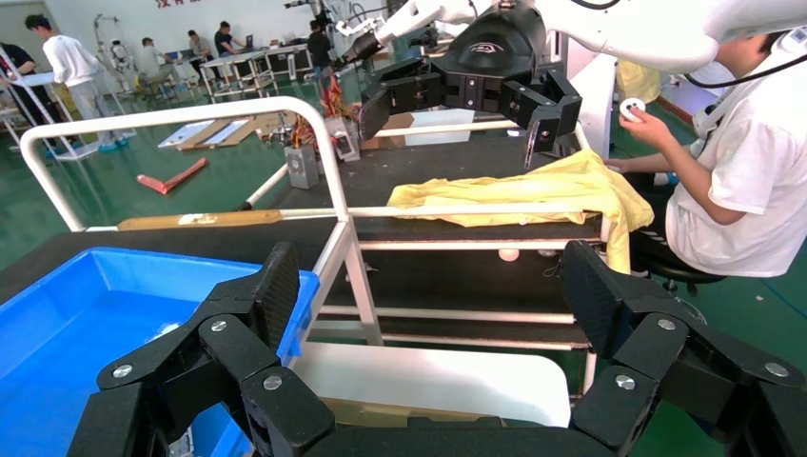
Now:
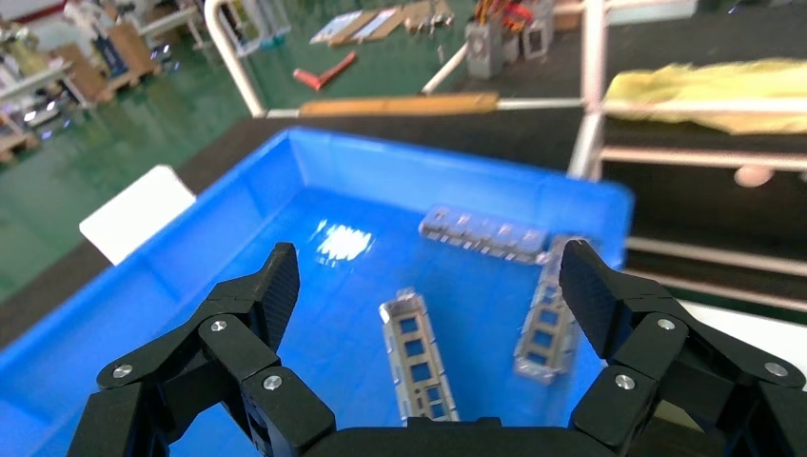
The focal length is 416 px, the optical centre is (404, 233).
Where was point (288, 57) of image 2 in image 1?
[133, 161]
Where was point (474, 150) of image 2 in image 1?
[254, 254]
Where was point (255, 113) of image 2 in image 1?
[73, 229]
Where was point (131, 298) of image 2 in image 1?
out of view
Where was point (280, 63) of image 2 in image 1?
[123, 166]
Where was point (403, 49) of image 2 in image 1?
[255, 154]
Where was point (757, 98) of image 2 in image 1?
[475, 203]
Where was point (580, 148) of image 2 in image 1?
[326, 248]
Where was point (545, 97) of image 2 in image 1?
[347, 204]
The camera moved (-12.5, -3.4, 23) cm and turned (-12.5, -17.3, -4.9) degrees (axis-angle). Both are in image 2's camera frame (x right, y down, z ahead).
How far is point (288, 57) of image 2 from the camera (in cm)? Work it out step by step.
In image 1: (133, 161)
Lens distortion: small
Corrected for the turn = (133, 161) rotated by (12.5, 17.3, 4.9) degrees = (286, 62)
Parallax in y = 62 - 57 = 5 px, too small to triangulate
Depth ~ 463.9 cm
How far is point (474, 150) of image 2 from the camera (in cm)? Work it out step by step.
In image 1: (254, 254)
Lens distortion: small
Corrected for the turn = (254, 254) rotated by (12.5, 17.3, 4.9) degrees = (387, 156)
Parallax in x = 387 - 474 = -87 px
Pixels from centre = 387 - 404 = -17 px
Depth = (focal length * move right - pixels from centre * move ahead) / parallax = (416 * (-12.5) - (-17) * 23) / (-87) = (-5200 - (-391)) / (-87) = -4809 / (-87) = 55.3 cm
